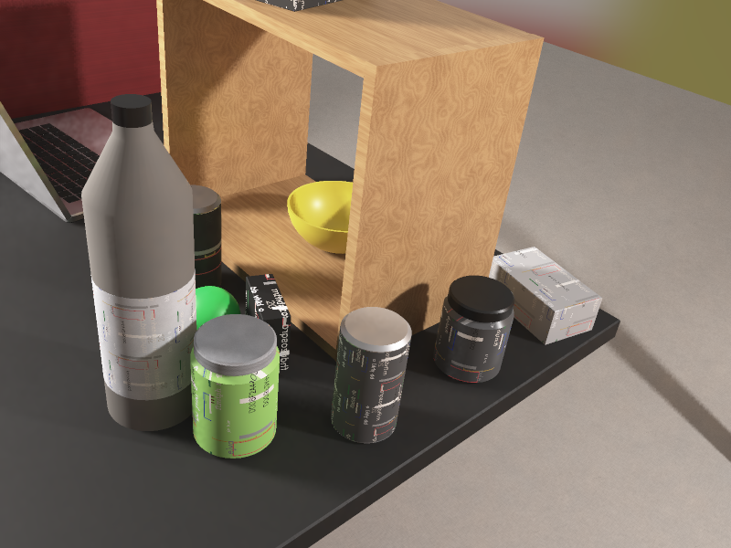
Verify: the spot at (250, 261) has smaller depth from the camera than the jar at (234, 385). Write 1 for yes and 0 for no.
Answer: 0
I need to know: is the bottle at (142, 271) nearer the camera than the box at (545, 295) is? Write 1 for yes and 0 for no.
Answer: 1
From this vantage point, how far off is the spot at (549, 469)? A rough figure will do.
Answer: approximately 1965 mm
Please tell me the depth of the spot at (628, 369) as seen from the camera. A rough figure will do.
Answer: approximately 2360 mm
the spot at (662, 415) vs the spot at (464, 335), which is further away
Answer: the spot at (662, 415)
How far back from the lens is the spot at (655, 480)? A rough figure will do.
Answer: approximately 1971 mm
